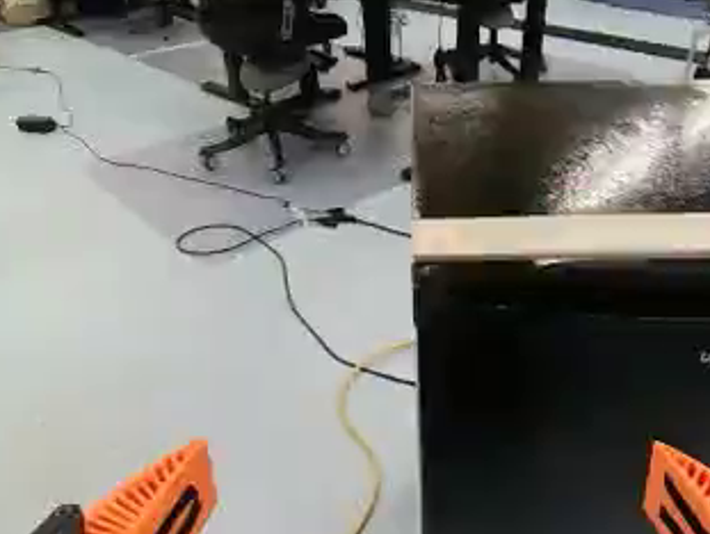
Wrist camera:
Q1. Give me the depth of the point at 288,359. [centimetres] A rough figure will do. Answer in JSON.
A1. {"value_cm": 145}

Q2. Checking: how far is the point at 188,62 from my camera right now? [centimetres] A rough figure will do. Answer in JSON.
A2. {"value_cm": 419}

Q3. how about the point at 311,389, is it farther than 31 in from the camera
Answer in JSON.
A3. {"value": true}

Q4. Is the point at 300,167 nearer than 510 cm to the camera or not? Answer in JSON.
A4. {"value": true}

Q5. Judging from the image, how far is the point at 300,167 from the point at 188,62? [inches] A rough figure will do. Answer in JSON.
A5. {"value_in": 84}

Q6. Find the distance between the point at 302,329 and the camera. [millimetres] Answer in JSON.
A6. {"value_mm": 1554}

